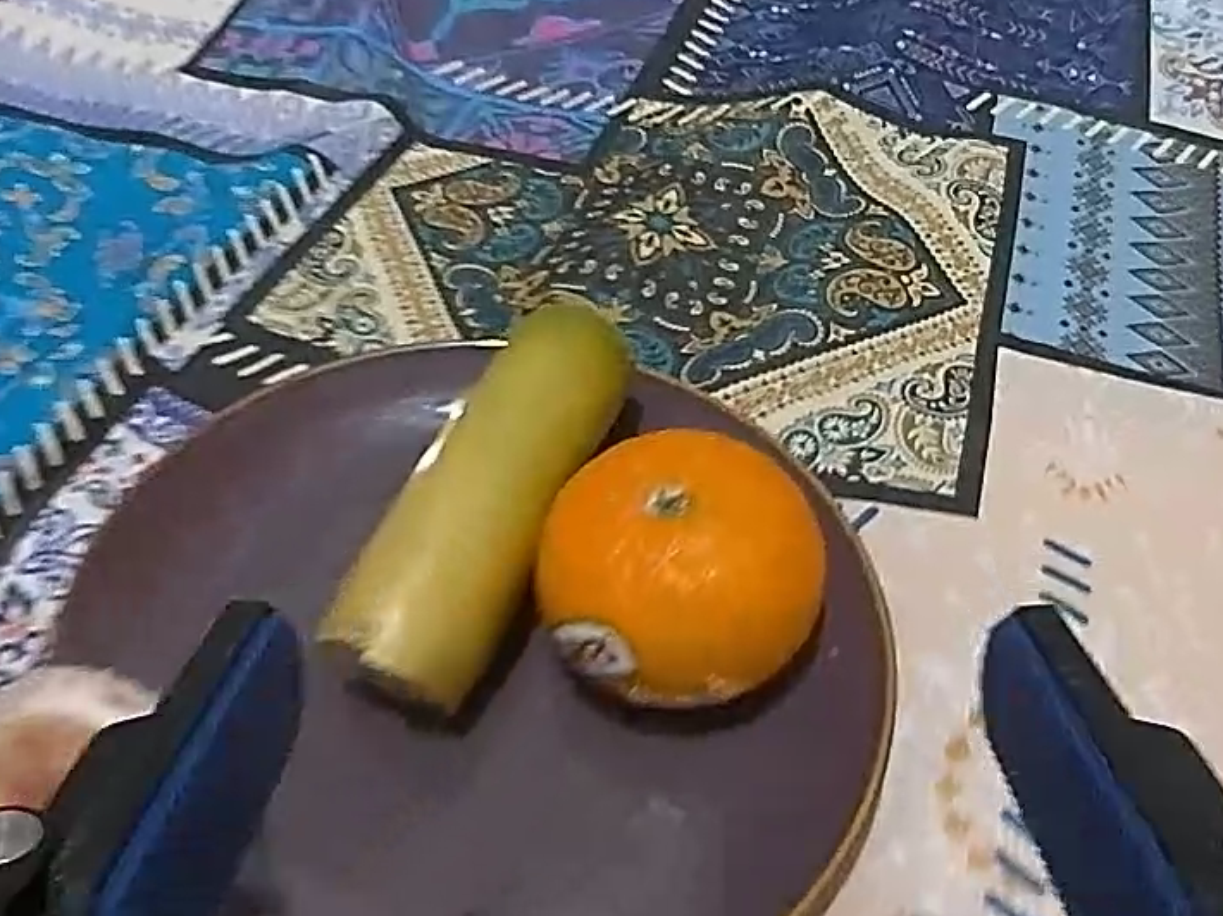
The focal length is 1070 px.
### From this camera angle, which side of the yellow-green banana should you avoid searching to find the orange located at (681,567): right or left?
Left.

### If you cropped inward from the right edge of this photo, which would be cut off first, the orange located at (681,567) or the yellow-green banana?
The orange.

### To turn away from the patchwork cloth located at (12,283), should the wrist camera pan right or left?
Right.

